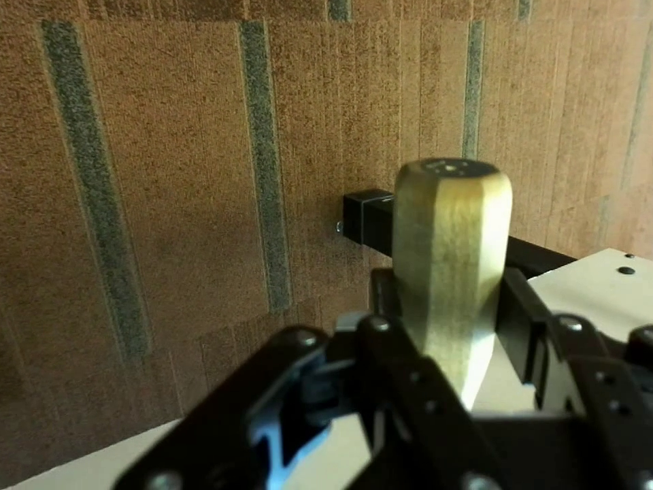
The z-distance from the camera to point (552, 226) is sixty-seven inches.
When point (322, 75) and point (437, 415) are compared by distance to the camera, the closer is point (437, 415).
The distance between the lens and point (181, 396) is forty-two inches.
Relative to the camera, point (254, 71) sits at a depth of thirty-eight inches.
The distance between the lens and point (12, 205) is thirty-two inches.
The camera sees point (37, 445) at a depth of thirty-seven inches.
